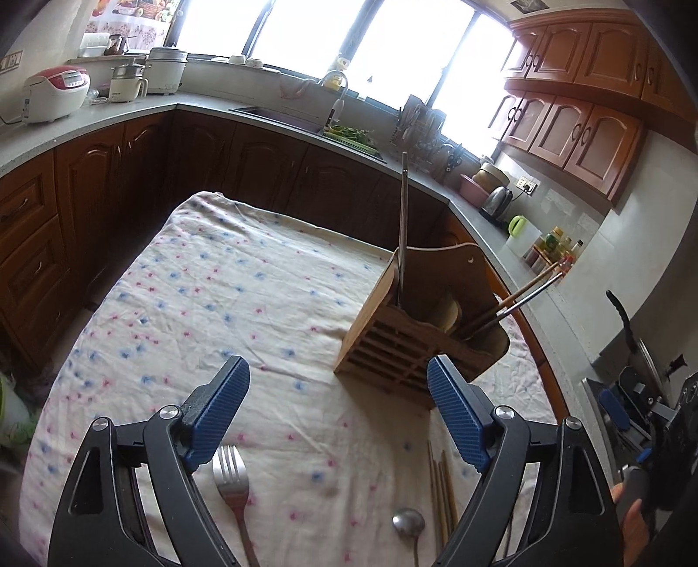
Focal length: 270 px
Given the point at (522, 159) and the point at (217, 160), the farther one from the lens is the point at (522, 159).
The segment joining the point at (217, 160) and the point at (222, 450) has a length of 126.1 centimetres.
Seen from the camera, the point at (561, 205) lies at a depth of 101.7 centimetres.
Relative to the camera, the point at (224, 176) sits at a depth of 114.7 centimetres.
